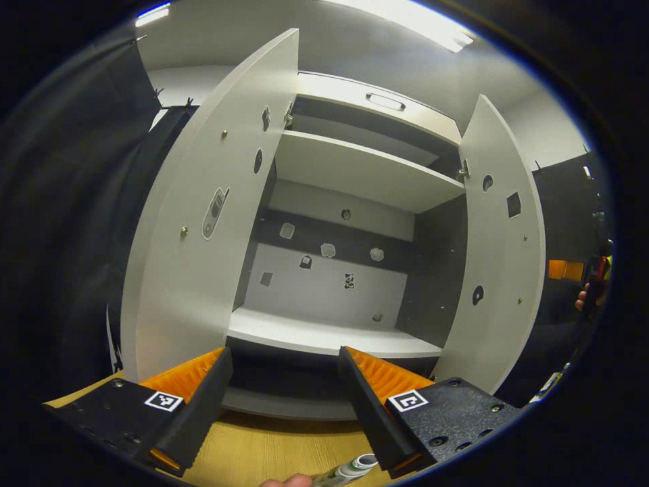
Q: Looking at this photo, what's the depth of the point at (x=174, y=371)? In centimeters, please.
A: Close to 8.1cm.
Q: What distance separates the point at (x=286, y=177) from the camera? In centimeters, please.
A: I'd say 61.9cm.
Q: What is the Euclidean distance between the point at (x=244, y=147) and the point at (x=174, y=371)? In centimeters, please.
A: Close to 23.9cm.
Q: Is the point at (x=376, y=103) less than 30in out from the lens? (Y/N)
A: Y
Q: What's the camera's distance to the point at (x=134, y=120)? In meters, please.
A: Depth: 0.492m.
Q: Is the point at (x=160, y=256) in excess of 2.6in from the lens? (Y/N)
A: Y
